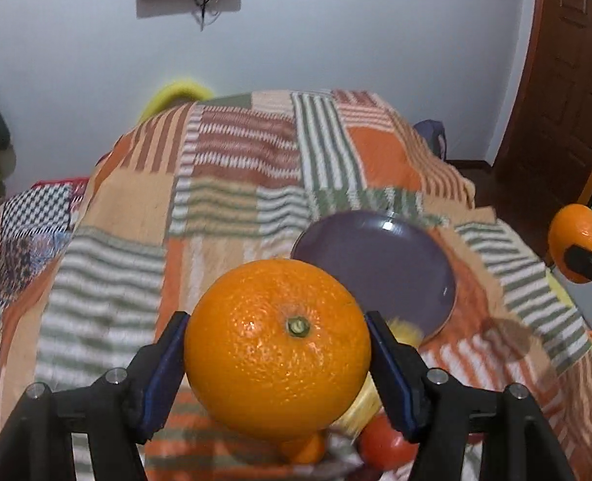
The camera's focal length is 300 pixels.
Comparing the bedspread at 116,236 with the large orange at 277,346, the nearer to the camera is the large orange.
Relative to the camera, the surface at 355,265 sits at a depth of 34.9 cm.
Between the surface at 400,88 and the surface at 172,155, the one that comes first in depth is the surface at 172,155.
